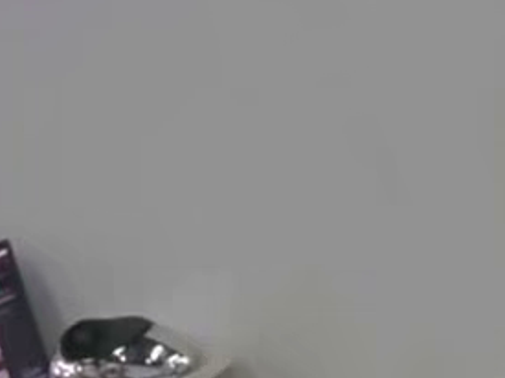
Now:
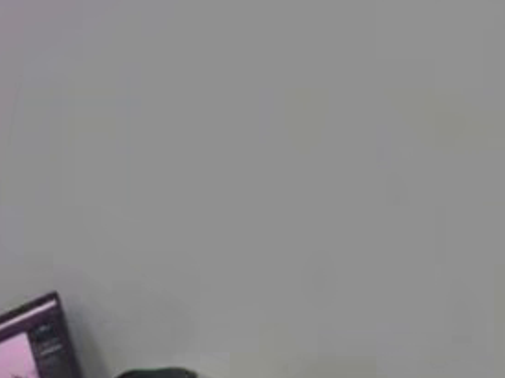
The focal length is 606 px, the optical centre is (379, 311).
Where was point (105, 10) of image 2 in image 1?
out of view
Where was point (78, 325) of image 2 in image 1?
[30, 273]
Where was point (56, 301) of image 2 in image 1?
[7, 250]
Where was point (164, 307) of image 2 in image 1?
[119, 256]
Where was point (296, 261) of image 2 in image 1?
[253, 209]
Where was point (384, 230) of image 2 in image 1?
[341, 177]
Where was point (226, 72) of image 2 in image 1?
[179, 13]
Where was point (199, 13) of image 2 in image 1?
out of view
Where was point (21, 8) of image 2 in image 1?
out of view
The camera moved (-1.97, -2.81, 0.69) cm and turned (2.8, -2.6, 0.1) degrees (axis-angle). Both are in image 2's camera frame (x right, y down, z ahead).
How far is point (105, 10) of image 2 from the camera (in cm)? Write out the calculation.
Match in image 1: out of view, so can't triangulate
Estimated depth ≈ 79.5 cm
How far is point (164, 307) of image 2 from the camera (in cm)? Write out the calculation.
Match in image 1: (119, 256)
Lens distortion: small
With the camera's turn undone = (119, 256) rotated by (-2.8, 2.6, -0.1) degrees = (152, 287)
Shift in y = 287 - 307 = -20 px
Pixels from centre = 287 - 311 = -24 px
Depth = (focal length * move down - pixels from centre * move ahead) / shift = (606 * (-2.81) - (-24) * 0.69) / (-20) = (-1702.86 - (-16.56)) / (-20) = -1686.3 / (-20) = 84.3 cm
